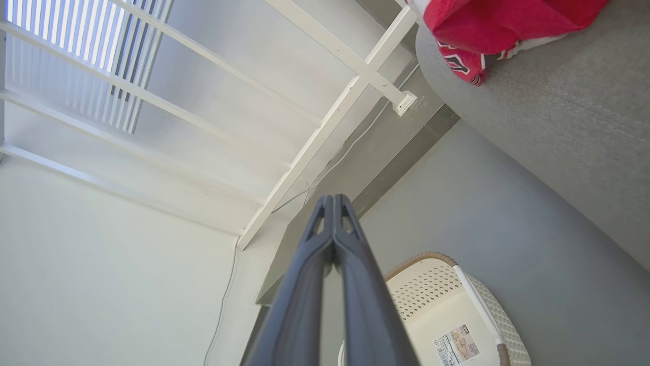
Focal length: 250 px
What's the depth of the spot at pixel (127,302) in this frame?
Along the camera's viewing axis, the spot at pixel (127,302) is 87.4 cm out.
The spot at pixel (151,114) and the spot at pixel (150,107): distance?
In the real scene, the spot at pixel (151,114) and the spot at pixel (150,107) are separated by 3.5 cm, point to point.
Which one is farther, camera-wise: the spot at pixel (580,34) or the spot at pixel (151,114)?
Comparing the spot at pixel (580,34) with the spot at pixel (151,114), the object at greater depth is the spot at pixel (151,114).
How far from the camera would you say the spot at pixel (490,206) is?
The camera sees the spot at pixel (490,206) at a depth of 51.3 cm.
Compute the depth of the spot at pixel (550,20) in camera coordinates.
The depth of the spot at pixel (550,20) is 15.9 cm.
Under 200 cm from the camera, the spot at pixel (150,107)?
Yes.
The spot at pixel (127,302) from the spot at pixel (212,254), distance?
The actual distance between the spot at pixel (127,302) and the spot at pixel (212,254) is close to 32.6 cm.
